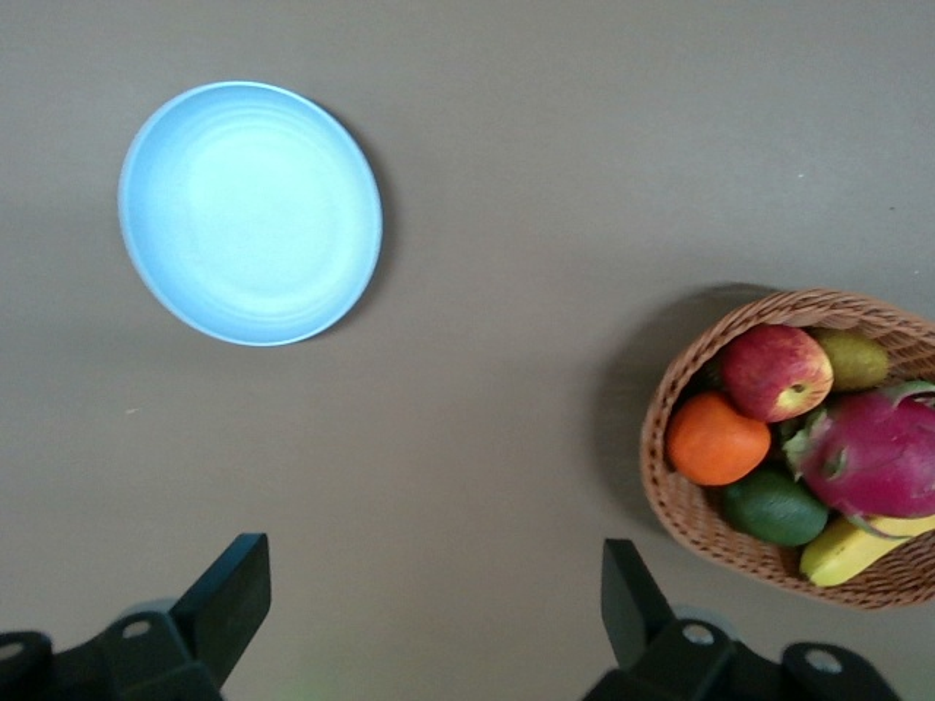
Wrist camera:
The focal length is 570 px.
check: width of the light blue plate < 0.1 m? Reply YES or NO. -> NO
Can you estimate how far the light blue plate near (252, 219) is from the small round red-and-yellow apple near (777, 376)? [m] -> approximately 0.416 m
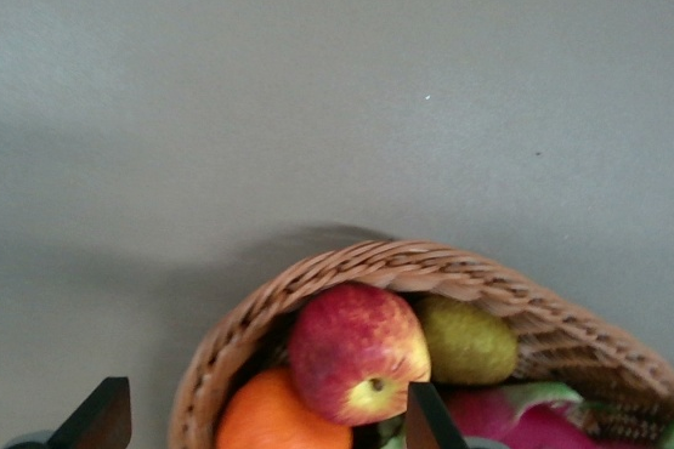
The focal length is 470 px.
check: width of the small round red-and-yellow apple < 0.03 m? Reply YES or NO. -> NO
